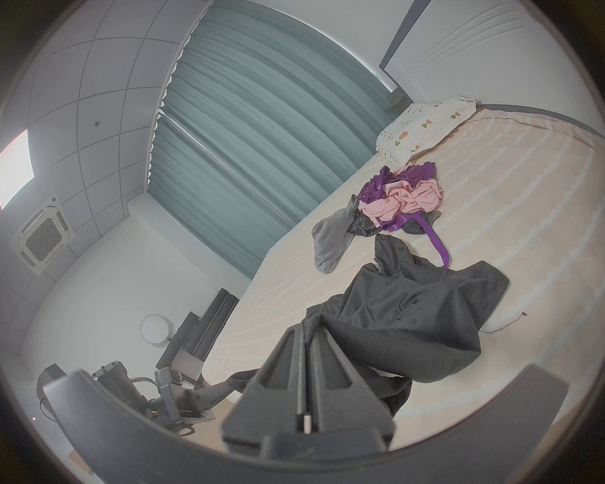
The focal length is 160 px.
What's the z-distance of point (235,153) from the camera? 1639 millimeters
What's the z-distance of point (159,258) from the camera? 2359 millimeters
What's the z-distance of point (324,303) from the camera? 450 millimeters
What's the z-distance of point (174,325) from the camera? 2060 millimeters
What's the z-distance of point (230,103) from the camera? 1292 millimeters
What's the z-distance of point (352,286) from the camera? 389 millimeters
